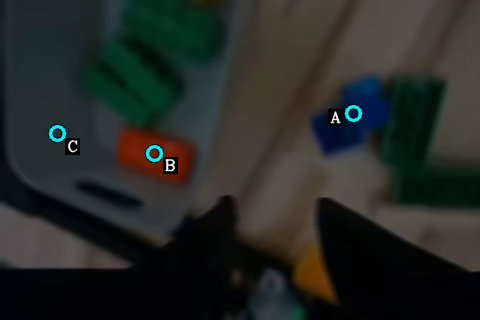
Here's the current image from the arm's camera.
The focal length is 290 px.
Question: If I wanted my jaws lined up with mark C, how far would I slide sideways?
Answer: 17.3 cm to the left.

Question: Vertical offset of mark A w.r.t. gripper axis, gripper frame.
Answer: 2.0 cm up.

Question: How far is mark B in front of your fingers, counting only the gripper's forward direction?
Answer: 13.8 cm.

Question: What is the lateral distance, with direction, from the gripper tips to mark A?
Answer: 5.8 cm to the right.

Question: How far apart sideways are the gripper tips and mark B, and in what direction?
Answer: 9.7 cm to the left.

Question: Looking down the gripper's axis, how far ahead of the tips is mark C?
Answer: 13.2 cm.

